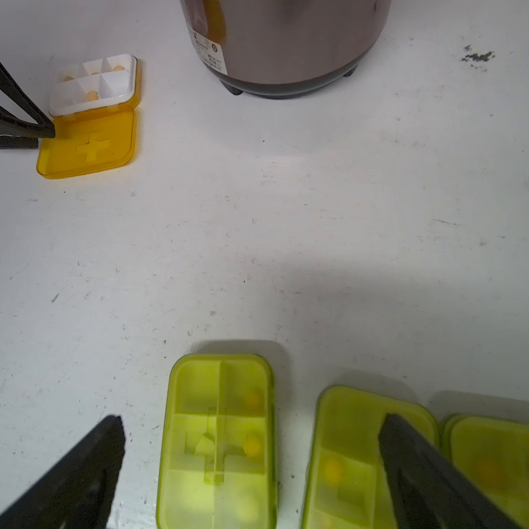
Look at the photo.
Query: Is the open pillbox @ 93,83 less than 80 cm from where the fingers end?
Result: Yes.
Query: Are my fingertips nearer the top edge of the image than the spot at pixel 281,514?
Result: Yes.
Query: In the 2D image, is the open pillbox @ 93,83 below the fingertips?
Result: No.
